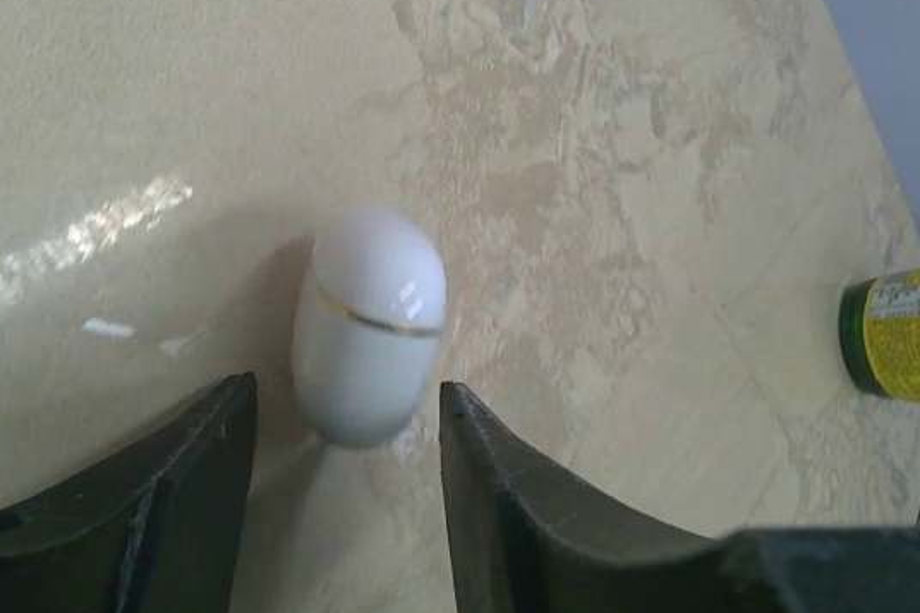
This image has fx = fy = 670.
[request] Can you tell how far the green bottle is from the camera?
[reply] Close to 31.6 centimetres.
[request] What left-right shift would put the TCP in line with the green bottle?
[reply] My estimate is 24.7 centimetres to the right.
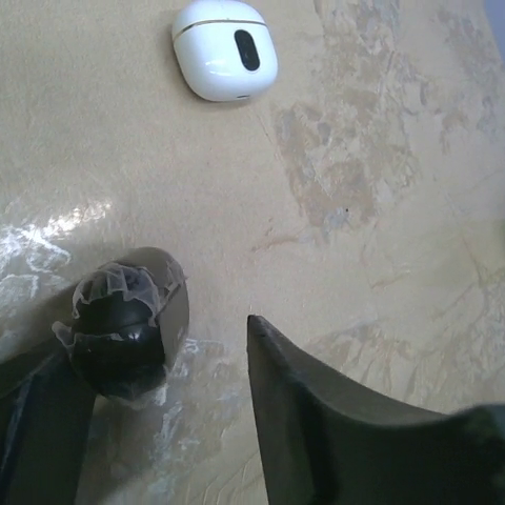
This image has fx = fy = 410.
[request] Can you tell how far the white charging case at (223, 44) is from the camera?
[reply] Close to 17.9 centimetres.
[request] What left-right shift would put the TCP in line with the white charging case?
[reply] My estimate is 2.1 centimetres to the right.
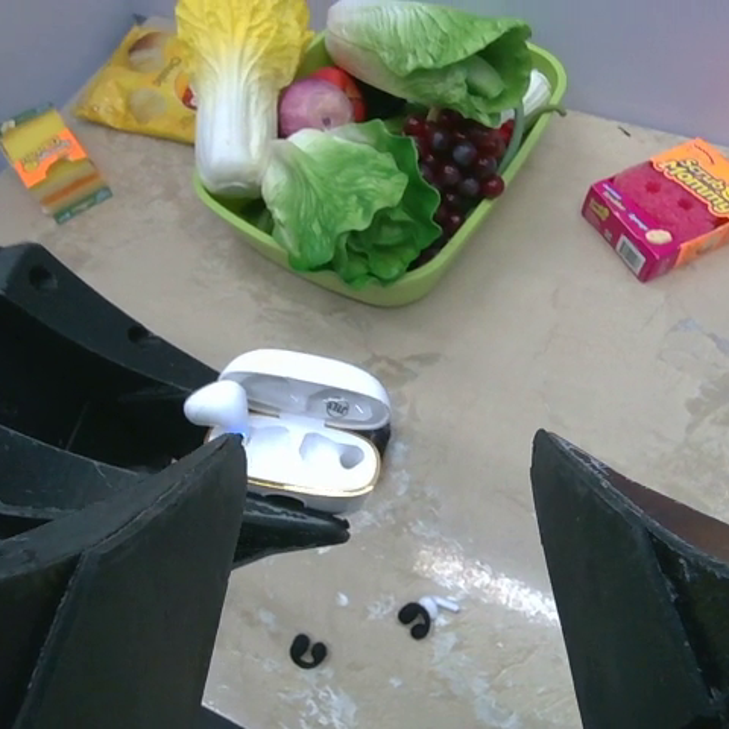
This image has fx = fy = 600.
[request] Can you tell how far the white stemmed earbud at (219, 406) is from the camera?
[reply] Close to 17.2 centimetres.
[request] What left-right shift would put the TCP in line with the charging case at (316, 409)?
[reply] My estimate is 2.2 centimetres to the left.
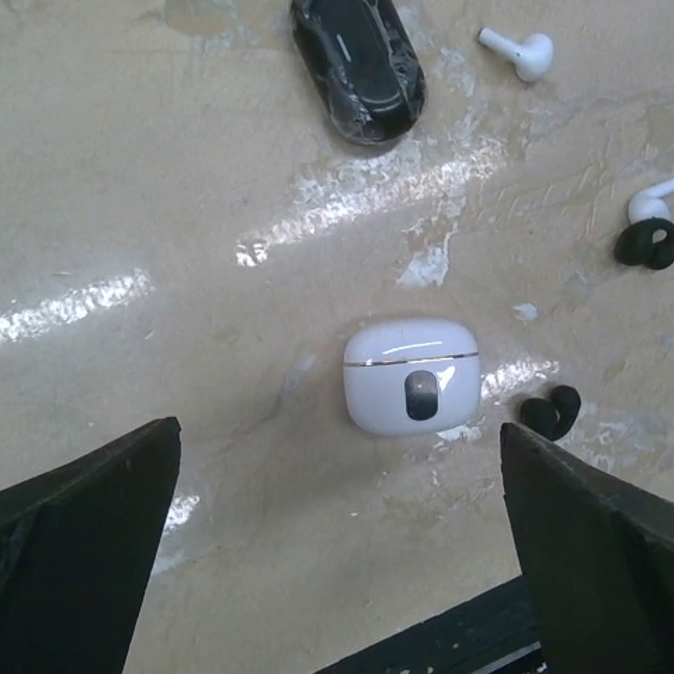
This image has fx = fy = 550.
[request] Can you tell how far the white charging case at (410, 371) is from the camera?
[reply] Close to 20.4 centimetres.
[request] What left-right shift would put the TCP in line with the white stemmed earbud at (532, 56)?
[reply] My estimate is 7.5 centimetres to the right.
